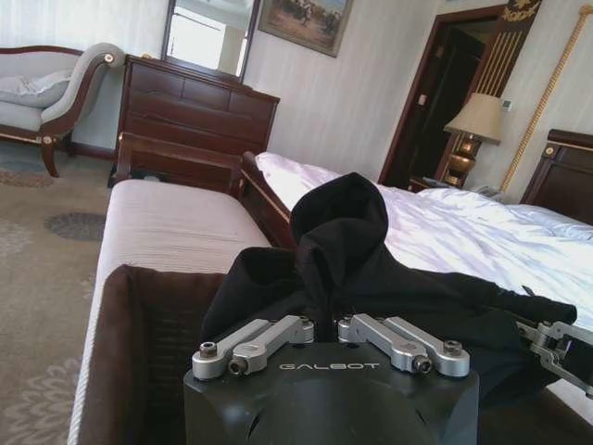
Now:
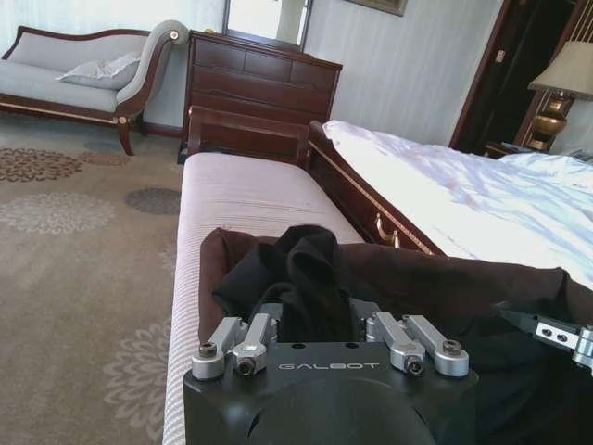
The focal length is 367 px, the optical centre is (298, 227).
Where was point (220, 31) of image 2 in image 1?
[158, 57]
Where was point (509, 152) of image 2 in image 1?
[428, 186]
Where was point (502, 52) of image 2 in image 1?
[424, 96]
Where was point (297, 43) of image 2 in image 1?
[237, 74]
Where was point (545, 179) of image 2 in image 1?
[455, 212]
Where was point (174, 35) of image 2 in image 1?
[109, 58]
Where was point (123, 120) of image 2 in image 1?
[48, 140]
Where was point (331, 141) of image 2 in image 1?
[262, 173]
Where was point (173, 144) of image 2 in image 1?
[104, 166]
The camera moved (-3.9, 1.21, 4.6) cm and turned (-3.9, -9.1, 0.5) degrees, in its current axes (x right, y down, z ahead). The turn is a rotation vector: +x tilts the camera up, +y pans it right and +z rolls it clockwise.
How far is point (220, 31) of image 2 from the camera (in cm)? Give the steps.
In image 1: (158, 57)
Lens distortion: small
Without the rotation = (158, 57) rotated by (3.9, 9.1, -0.5) degrees = (216, 36)
Parallax in y = 36 - 31 = 5 px, too small to triangulate
Estimated depth ≈ 296.8 cm
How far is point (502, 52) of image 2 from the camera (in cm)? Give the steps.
In image 1: (424, 96)
Lens distortion: small
Without the rotation = (424, 96) rotated by (3.9, 9.1, -0.5) degrees = (497, 55)
Parallax in x = 497 - 502 = -5 px, too small to triangulate
Estimated depth ≈ 346.7 cm
